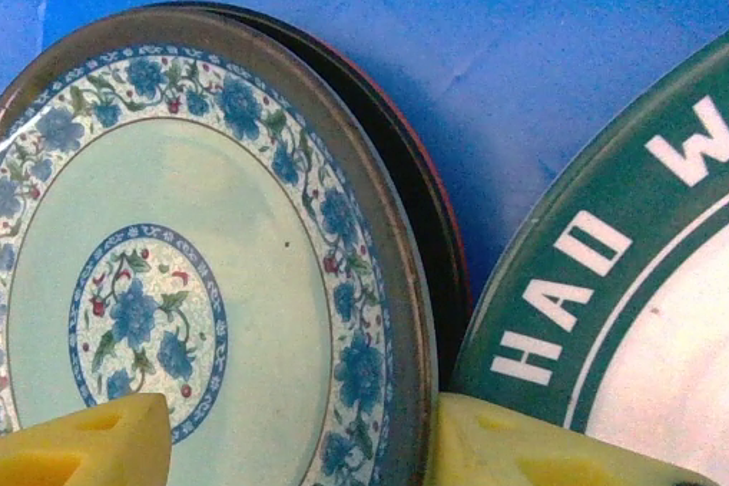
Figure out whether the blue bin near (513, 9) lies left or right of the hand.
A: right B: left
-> A
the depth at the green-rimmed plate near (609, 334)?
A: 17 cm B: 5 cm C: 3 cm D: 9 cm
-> D
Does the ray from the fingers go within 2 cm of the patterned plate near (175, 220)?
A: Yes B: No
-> B
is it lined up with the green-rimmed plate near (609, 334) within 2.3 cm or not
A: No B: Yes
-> A
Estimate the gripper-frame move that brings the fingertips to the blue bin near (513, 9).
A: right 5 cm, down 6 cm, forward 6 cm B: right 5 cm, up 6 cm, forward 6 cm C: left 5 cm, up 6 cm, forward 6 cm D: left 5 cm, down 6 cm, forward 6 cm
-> B
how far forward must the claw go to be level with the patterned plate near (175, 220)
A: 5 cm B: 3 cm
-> A
